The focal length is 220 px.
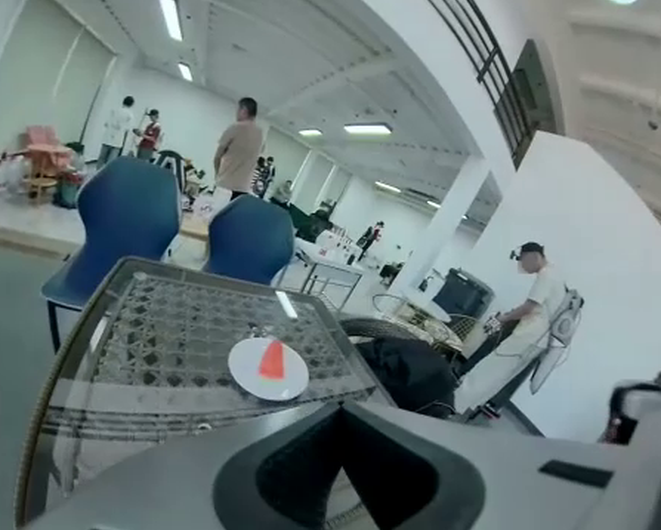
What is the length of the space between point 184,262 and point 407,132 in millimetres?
3639

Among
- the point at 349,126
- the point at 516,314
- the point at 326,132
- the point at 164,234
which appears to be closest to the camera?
the point at 164,234

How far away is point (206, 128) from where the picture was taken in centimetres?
468.5

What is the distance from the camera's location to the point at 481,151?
85.79 inches

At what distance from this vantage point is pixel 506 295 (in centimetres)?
236.1

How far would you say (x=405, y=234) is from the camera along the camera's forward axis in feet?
18.370

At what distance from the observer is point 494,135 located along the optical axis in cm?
210.8

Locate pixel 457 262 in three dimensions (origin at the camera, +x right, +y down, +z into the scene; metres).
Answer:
(2.811, -0.097, 4.578)

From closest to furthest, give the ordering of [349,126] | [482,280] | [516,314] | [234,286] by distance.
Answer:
[234,286]
[516,314]
[482,280]
[349,126]

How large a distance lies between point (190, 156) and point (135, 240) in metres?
5.528

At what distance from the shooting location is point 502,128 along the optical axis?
7.953 ft

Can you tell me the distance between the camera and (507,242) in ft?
8.361

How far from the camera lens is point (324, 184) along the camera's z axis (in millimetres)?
6067

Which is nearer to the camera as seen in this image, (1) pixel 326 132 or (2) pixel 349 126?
(2) pixel 349 126

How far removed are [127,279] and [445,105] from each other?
2622mm

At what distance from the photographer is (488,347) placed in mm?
1889

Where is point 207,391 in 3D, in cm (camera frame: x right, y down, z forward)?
(-19.9, 19.7, 29.8)

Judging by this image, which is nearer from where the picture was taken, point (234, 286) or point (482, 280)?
point (234, 286)

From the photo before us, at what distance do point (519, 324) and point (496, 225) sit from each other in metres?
1.969

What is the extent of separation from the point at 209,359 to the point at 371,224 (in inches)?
237.71

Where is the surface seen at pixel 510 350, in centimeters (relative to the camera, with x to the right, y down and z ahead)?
(129.7, 57.9, 126.4)

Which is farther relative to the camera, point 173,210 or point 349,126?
point 349,126

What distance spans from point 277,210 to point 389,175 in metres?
5.025
